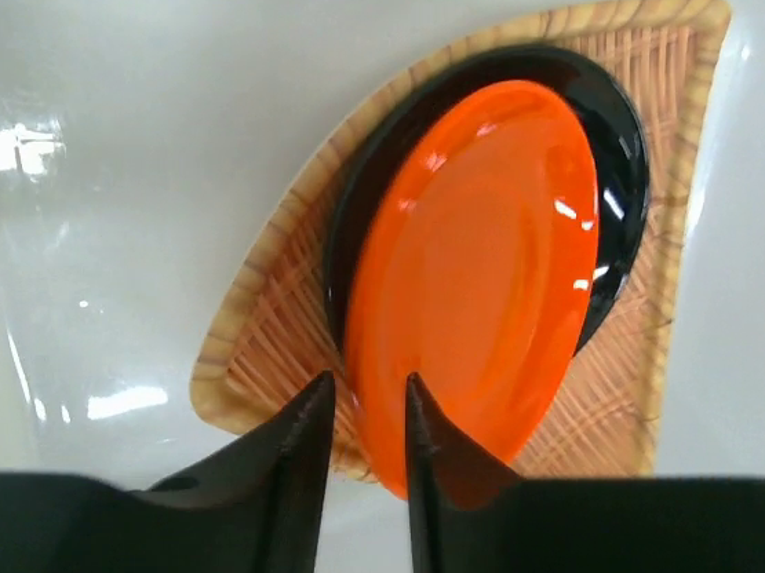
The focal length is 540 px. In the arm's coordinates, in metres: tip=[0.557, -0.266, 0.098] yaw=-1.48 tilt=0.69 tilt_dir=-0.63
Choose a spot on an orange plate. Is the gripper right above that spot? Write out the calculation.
Orange plate: at (476, 270)
Going straight down, the gripper lands at: (304, 318)
Error right in the image ≈ 0.058 m
Error up in the image ≈ 0.015 m
Image right, in the arm's axes = (cos(yaw), sin(yaw)) = (cos(-1.48), sin(-1.48)) = (0.091, -0.996)
Image up, in the arm's axes = (-sin(yaw), cos(yaw)) = (0.996, 0.091)
Move = error right * image right + error up * image up = 0.058 * (0.091, -0.996) + 0.015 * (0.996, 0.091) = (0.020, -0.056) m
Goal = tip + move = (0.557, -0.266) + (0.020, -0.056) = (0.577, -0.322) m
Length of the move = sqrt(0.020^2 + (-0.056)^2) = 0.059 m
Lined up (within 0.02 m)? 0.059 >= 0.02, so no
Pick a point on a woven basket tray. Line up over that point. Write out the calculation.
Woven basket tray: at (268, 343)
Going straight down, the gripper lands at: (304, 318)
Error right in the image ≈ -0.014 m
Error up in the image ≈ -0.005 m
Image right, in the arm's axes = (cos(yaw), sin(yaw)) = (cos(-1.48), sin(-1.48)) = (0.091, -0.996)
Image up, in the arm's axes = (-sin(yaw), cos(yaw)) = (0.996, 0.091)
Move = error right * image right + error up * image up = -0.014 * (0.091, -0.996) + (-0.005) * (0.996, 0.091) = (-0.006, 0.013) m
Goal = tip + move = (0.557, -0.266) + (-0.006, 0.013) = (0.551, -0.253) m
Length of the move = sqrt((-0.006)^2 + 0.013^2) = 0.014 m
Lined up before moving (within 0.02 m)? 0.014 < 0.02, so yes
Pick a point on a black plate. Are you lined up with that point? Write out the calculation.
Black plate: at (589, 88)
Going straight down, the gripper lands at: (304, 318)
Error right in the image ≈ 0.107 m
Error up in the image ≈ 0.076 m
Image right, in the arm's axes = (cos(yaw), sin(yaw)) = (cos(-1.48), sin(-1.48)) = (0.091, -0.996)
Image up, in the arm's axes = (-sin(yaw), cos(yaw)) = (0.996, 0.091)
Move = error right * image right + error up * image up = 0.107 * (0.091, -0.996) + 0.076 * (0.996, 0.091) = (0.085, -0.100) m
Goal = tip + move = (0.557, -0.266) + (0.085, -0.100) = (0.642, -0.366) m
Length of the move = sqrt(0.085^2 + (-0.100)^2) = 0.131 m
Lined up (within 0.02 m)? 0.131 >= 0.02, so no
